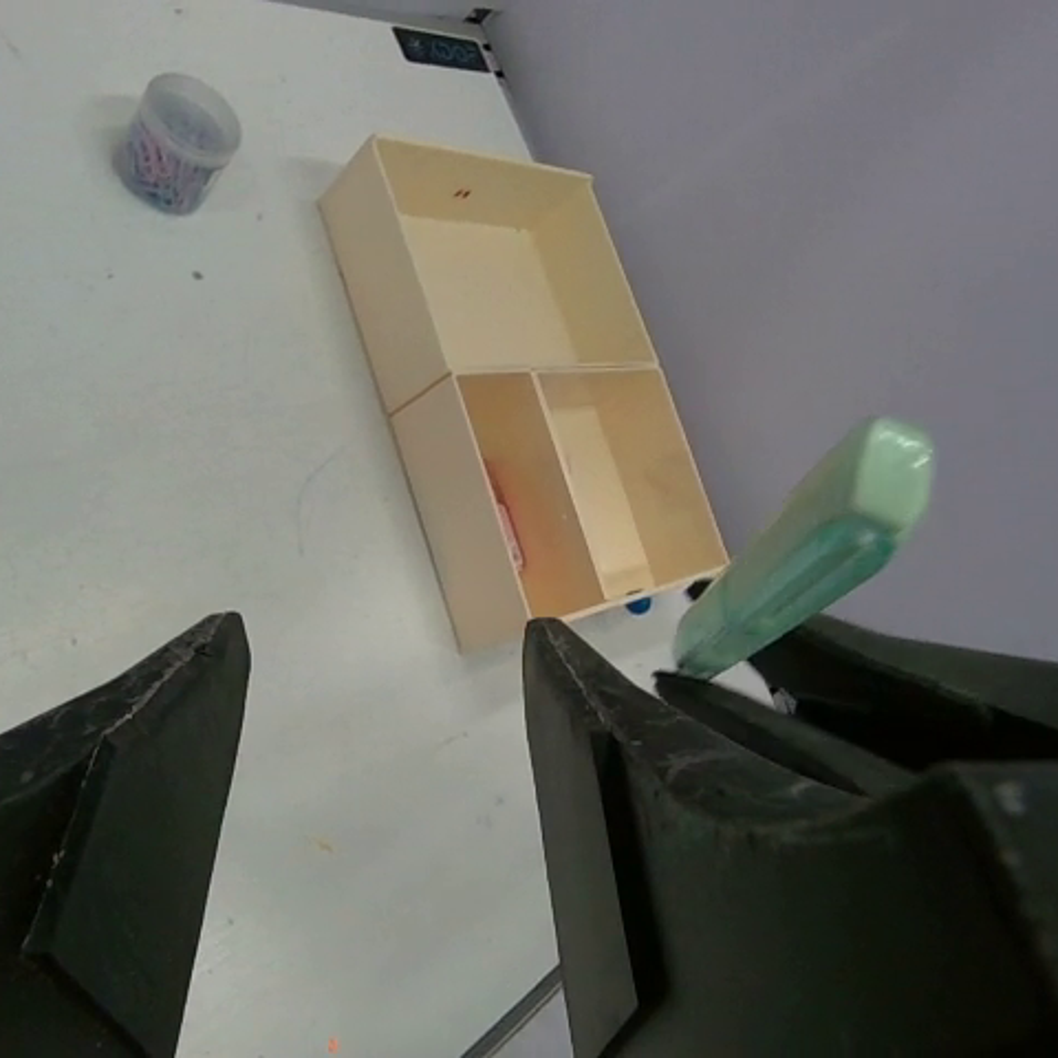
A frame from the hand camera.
Tell me the distance from the viewpoint to the pale green marker. Tell me briefly.
The depth is 126 mm.
Would you mind estimating how wide the pale green marker is? Tell me briefly.
Somewhere near 16 mm.
